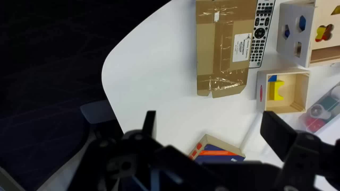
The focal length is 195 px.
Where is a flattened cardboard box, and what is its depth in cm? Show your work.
Pixel: (224, 52)
Edge pixels: (196, 48), (250, 48)
Span in the image = 250 - 196 = 54 px
Actual span ≈ 15.6 cm
Depth = focal length · actual span / span in the image = 195 · 15.6 / 54 = 56.3 cm
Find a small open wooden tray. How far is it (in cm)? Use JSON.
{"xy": [283, 109], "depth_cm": 64.2}
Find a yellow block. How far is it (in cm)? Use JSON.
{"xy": [276, 90], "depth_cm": 61.7}
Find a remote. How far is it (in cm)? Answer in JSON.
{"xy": [262, 34], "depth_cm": 55.8}
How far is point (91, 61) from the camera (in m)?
1.430
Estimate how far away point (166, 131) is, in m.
0.729
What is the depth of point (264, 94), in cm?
59.7
